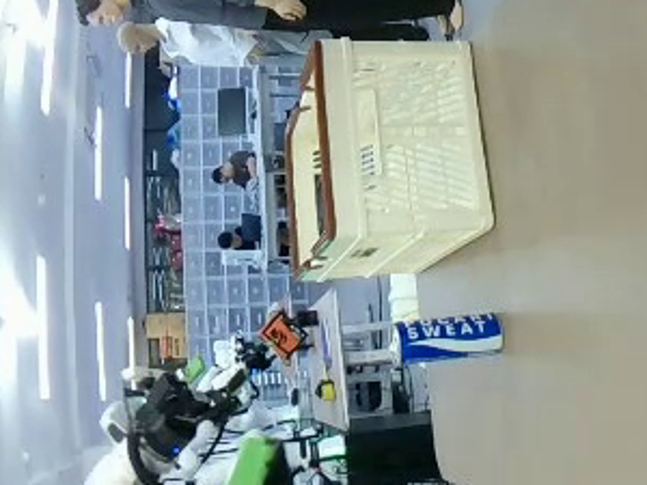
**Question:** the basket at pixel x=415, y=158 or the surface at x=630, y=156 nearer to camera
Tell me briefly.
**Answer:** The surface at x=630, y=156 is the nearer one.

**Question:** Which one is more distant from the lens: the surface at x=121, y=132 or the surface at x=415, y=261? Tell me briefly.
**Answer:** The surface at x=121, y=132 is deeper.

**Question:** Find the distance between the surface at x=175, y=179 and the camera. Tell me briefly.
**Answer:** It's about 476 centimetres away.

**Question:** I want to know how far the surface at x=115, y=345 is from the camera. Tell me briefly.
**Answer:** Its depth is about 475 centimetres.

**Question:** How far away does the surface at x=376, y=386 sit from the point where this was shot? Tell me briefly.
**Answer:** It's roughly 317 centimetres from the lens.

